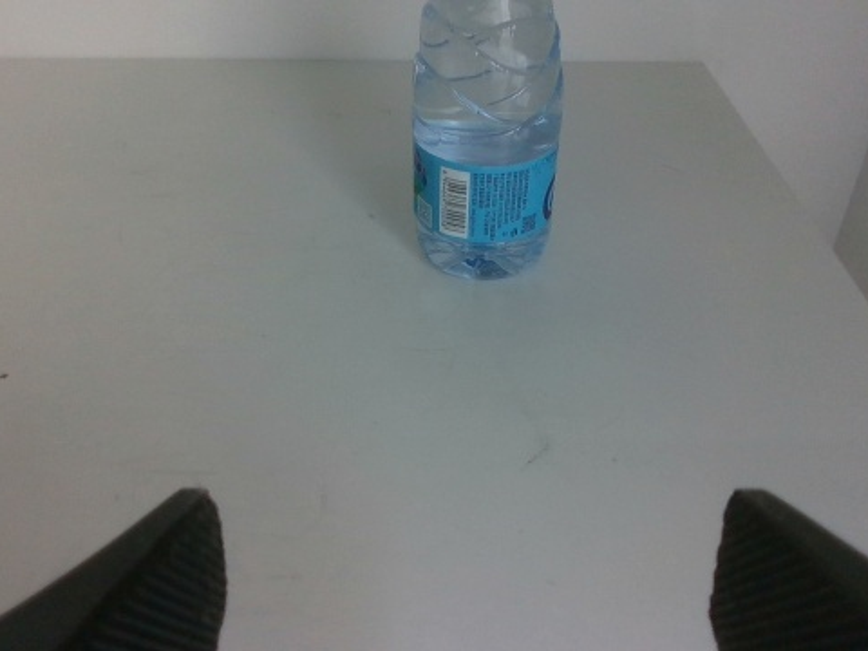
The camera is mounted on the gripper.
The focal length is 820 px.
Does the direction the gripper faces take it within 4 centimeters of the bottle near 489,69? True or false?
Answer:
false
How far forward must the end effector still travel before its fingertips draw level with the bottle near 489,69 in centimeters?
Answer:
23.5 centimeters
